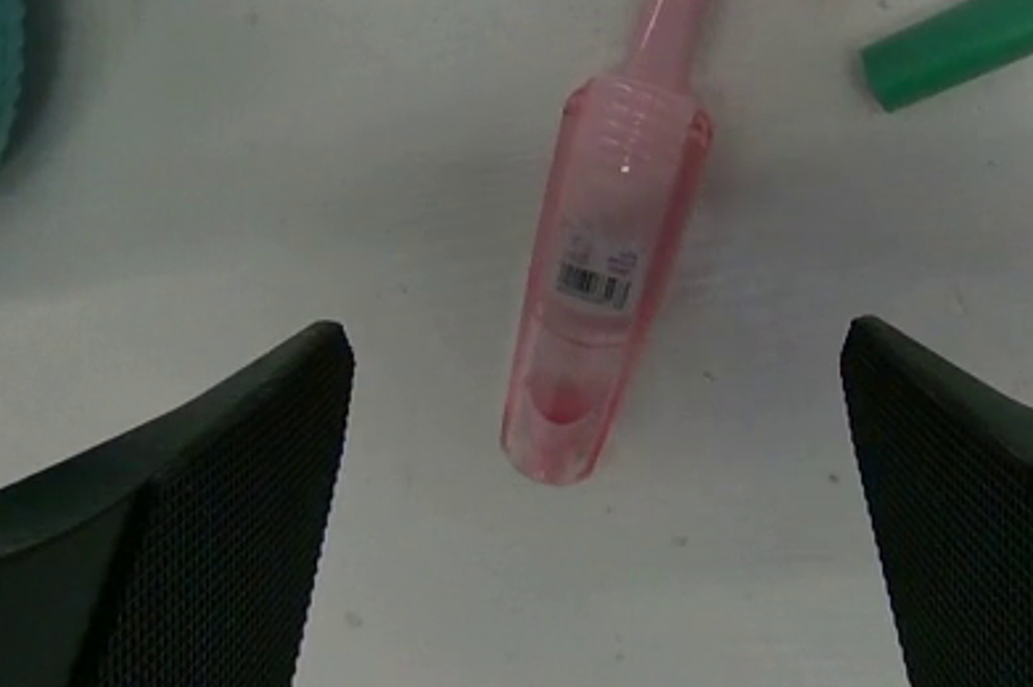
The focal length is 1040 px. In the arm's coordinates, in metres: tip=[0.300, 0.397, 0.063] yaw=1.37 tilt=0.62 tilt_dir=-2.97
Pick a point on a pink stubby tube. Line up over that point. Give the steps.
Pink stubby tube: at (635, 128)
Going straight down, the gripper lands at: (656, 239)
Offset right in the picture ≈ -0.004 m
Offset up in the picture ≈ 0.020 m
Picture right, in the arm's axes = (cos(yaw), sin(yaw)) = (cos(1.37), sin(1.37)) = (0.199, 0.980)
Picture up, in the arm's axes = (-sin(yaw), cos(yaw)) = (-0.980, 0.199)
Move = offset right · picture right + offset up · picture up = -0.004 · (0.199, 0.980) + 0.020 · (-0.980, 0.199) = (-0.020, 0.000) m
Target = tip + move = (0.300, 0.397) + (-0.020, 0.000) = (0.280, 0.397) m
Distance to move = √((-0.020)² + 0.000²) = 0.02000 m
Lined up before moving (within 0.02 m)? 0.02000 ≥ 0.02, so no
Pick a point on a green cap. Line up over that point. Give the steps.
Green cap: at (1005, 22)
Going straight down, the gripper lands at: (656, 239)
Offset right in the picture ≈ 0.055 m
Offset up in the picture ≈ 0.040 m
Picture right, in the arm's axes = (cos(yaw), sin(yaw)) = (cos(1.37), sin(1.37)) = (0.199, 0.980)
Picture up, in the arm's axes = (-sin(yaw), cos(yaw)) = (-0.980, 0.199)
Move = offset right · picture right + offset up · picture up = 0.055 · (0.199, 0.980) + 0.040 · (-0.980, 0.199) = (-0.028, 0.062) m
Target = tip + move = (0.300, 0.397) + (-0.028, 0.062) = (0.272, 0.459) m
Distance to move = √((-0.028)² + 0.062²) = 0.068 m
Lined up before moving (within 0.02 m)? 0.068 ≥ 0.02, so no
